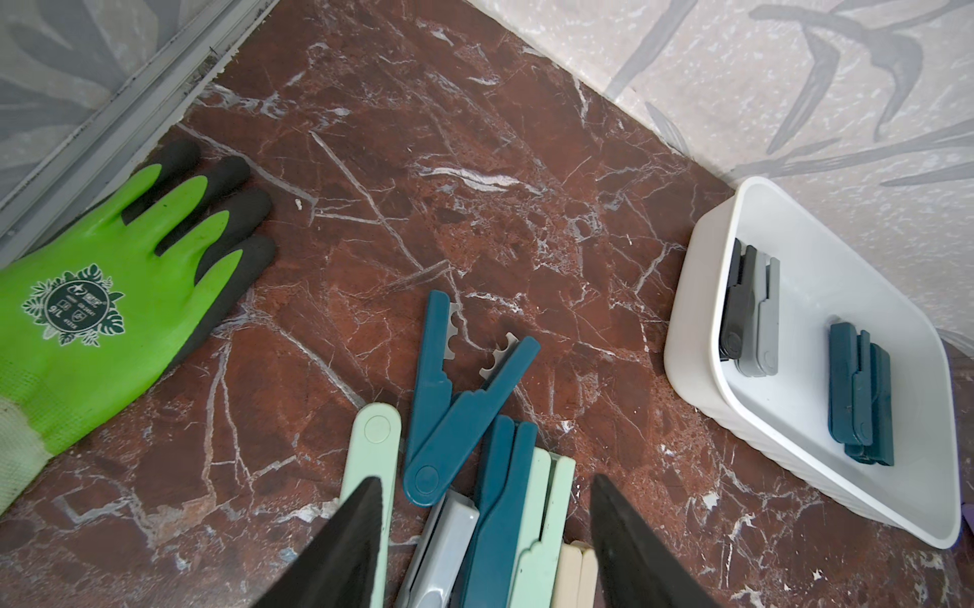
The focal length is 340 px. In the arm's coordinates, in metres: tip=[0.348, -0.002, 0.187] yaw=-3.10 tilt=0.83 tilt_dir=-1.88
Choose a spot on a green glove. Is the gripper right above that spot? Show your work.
Green glove: pixel (105, 295)
Spot straight below the gripper: (405, 447)
Error right in the image ~ -0.178 m
Error up in the image ~ 0.083 m
Image right, in the arm's axes = (cos(yaw), sin(yaw)) = (cos(-3.10), sin(-3.10)) = (-0.999, -0.042)
Image up, in the arm's axes = (-sin(yaw), cos(yaw)) = (0.042, -0.999)
Move = error right * image right + error up * image up = -0.178 * (-0.999, -0.042) + 0.083 * (0.042, -0.999) = (0.181, -0.075) m
Goal = tip + move = (0.348, -0.002) + (0.181, -0.075) = (0.529, -0.077) m
Length of the move = sqrt(0.181**2 + (-0.075)**2) = 0.196 m
Lined up (within 0.02 m)? 0.196 >= 0.02, so no
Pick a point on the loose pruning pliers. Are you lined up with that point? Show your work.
Loose pruning pliers: pixel (463, 400)
Spot straight below the gripper: (405, 447)
Error right in the image ~ 0.039 m
Error up in the image ~ 0.029 m
Image right, in the arm's axes = (cos(yaw), sin(yaw)) = (cos(-3.10), sin(-3.10)) = (-0.999, -0.042)
Image up, in the arm's axes = (-sin(yaw), cos(yaw)) = (0.042, -0.999)
Move = error right * image right + error up * image up = 0.039 * (-0.999, -0.042) + 0.029 * (0.042, -0.999) = (-0.038, -0.031) m
Goal = tip + move = (0.348, -0.002) + (-0.038, -0.031) = (0.310, -0.033) m
Length of the move = sqrt((-0.038)**2 + (-0.031)**2) = 0.049 m
Lined up (within 0.02 m)? 0.049 >= 0.02, so no
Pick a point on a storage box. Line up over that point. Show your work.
Storage box: pixel (690, 327)
Spot straight below the gripper: (405, 447)
Error right in the image ~ 0.250 m
Error up in the image ~ 0.092 m
Image right, in the arm's axes = (cos(yaw), sin(yaw)) = (cos(-3.10), sin(-3.10)) = (-0.999, -0.042)
Image up, in the arm's axes = (-sin(yaw), cos(yaw)) = (0.042, -0.999)
Move = error right * image right + error up * image up = 0.250 * (-0.999, -0.042) + 0.092 * (0.042, -0.999) = (-0.246, -0.102) m
Goal = tip + move = (0.348, -0.002) + (-0.246, -0.102) = (0.102, -0.104) m
Length of the move = sqrt((-0.246)**2 + (-0.102)**2) = 0.266 m
Lined up to begin with (within 0.02 m)? 0.266 >= 0.02, so no
